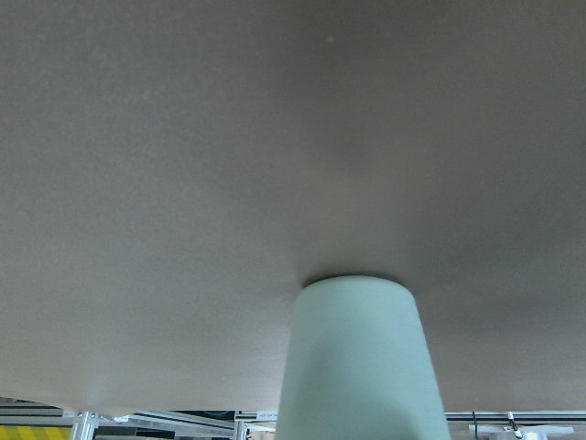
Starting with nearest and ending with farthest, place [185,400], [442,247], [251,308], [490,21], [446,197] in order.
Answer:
[490,21]
[446,197]
[442,247]
[251,308]
[185,400]

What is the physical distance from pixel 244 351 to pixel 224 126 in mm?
261

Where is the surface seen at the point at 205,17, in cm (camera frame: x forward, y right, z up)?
(8.5, -1.8, 4.1)

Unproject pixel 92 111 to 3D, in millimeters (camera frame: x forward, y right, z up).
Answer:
(109, -52, 29)

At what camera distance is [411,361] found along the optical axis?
0.164 m

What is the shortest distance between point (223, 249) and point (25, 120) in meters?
0.086

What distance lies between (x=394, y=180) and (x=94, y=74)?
0.086 m

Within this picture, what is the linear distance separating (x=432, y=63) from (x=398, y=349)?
11.1 centimetres

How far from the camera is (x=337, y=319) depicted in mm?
174

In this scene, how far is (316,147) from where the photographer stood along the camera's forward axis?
0.118 metres

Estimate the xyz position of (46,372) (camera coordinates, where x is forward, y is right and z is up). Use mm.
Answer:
(469, -273, -166)

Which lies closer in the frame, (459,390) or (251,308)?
(251,308)

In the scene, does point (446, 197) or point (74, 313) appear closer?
point (446, 197)

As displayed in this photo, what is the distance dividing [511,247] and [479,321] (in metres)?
0.101

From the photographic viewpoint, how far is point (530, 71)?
0.305 ft

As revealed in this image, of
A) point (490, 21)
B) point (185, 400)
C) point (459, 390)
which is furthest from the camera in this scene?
point (185, 400)

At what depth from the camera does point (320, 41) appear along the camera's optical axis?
0.089 metres

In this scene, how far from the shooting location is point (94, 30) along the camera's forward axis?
88 mm

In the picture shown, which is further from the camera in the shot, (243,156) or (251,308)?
(251,308)

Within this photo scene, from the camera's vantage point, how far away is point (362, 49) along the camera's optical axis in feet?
0.294

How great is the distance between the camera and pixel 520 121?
10.6cm

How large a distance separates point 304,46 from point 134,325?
248 millimetres

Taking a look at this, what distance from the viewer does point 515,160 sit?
12.0cm
